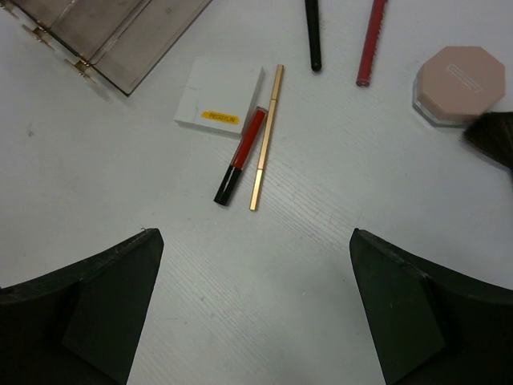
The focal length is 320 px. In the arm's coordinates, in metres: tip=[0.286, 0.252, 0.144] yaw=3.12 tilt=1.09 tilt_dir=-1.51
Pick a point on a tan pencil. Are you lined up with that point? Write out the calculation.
Tan pencil: pixel (253, 206)
Where the gripper would land if lowered vertically: (283, 249)
Offset right in the image ≈ -0.027 m
Offset up in the image ≈ 0.040 m
Image right, in the arm's axes = (cos(yaw), sin(yaw)) = (cos(3.12), sin(3.12)) = (-1.000, 0.022)
Image up, in the arm's axes = (-sin(yaw), cos(yaw)) = (-0.022, -1.000)
Move = offset right × image right + offset up × image up = -0.027 × (-1.000, 0.022) + 0.040 × (-0.022, -1.000) = (0.026, -0.041) m
Goal = tip + move = (0.286, 0.252) + (0.026, -0.041) = (0.312, 0.211) m
Distance to move = √(0.026² + (-0.041)²) = 0.049 m
Lined up (within 0.02 m)? 0.049 ≥ 0.02, so no
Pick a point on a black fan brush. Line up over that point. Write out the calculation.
Black fan brush: pixel (490, 134)
Where the gripper would land if lowered vertically: (283, 249)
Offset right in the image ≈ 0.175 m
Offset up in the image ≈ 0.090 m
Image right, in the arm's axes = (cos(yaw), sin(yaw)) = (cos(3.12), sin(3.12)) = (-1.000, 0.022)
Image up, in the arm's axes = (-sin(yaw), cos(yaw)) = (-0.022, -1.000)
Move = offset right × image right + offset up × image up = 0.175 × (-1.000, 0.022) + 0.090 × (-0.022, -1.000) = (-0.177, -0.086) m
Goal = tip + move = (0.286, 0.252) + (-0.177, -0.086) = (0.109, 0.166) m
Distance to move = √((-0.177)² + (-0.086)²) = 0.197 m
Lined up already (within 0.02 m)? 0.197 ≥ 0.02, so no
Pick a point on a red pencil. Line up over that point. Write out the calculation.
Red pencil: pixel (361, 82)
Where the gripper would land if lowered vertically: (283, 249)
Offset right in the image ≈ 0.079 m
Offset up in the image ≈ 0.155 m
Image right, in the arm's axes = (cos(yaw), sin(yaw)) = (cos(3.12), sin(3.12)) = (-1.000, 0.022)
Image up, in the arm's axes = (-sin(yaw), cos(yaw)) = (-0.022, -1.000)
Move = offset right × image right + offset up × image up = 0.079 × (-1.000, 0.022) + 0.155 × (-0.022, -1.000) = (-0.082, -0.153) m
Goal = tip + move = (0.286, 0.252) + (-0.082, -0.153) = (0.204, 0.099) m
Distance to move = √((-0.082)² + (-0.153)²) = 0.174 m
Lined up already (within 0.02 m)? 0.174 ≥ 0.02, so no
